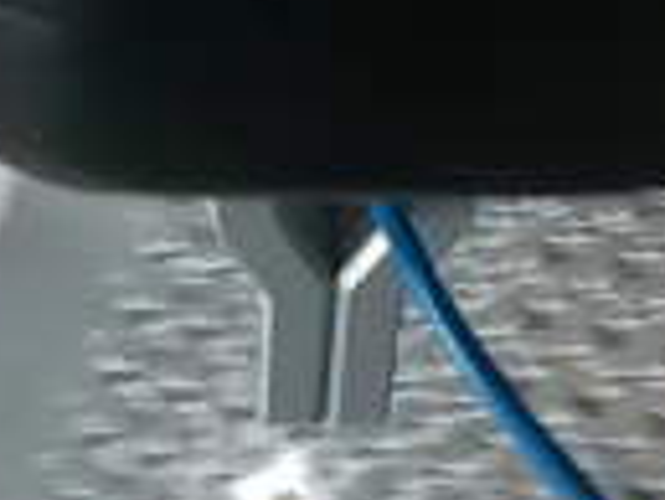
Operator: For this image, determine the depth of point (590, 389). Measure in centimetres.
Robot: 42 cm
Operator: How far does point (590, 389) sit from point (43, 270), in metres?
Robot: 0.17 m
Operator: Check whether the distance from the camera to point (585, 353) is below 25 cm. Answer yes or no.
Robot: no
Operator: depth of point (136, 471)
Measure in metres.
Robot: 0.44 m
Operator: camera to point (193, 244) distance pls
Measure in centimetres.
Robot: 46 cm
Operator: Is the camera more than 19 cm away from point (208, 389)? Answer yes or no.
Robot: yes
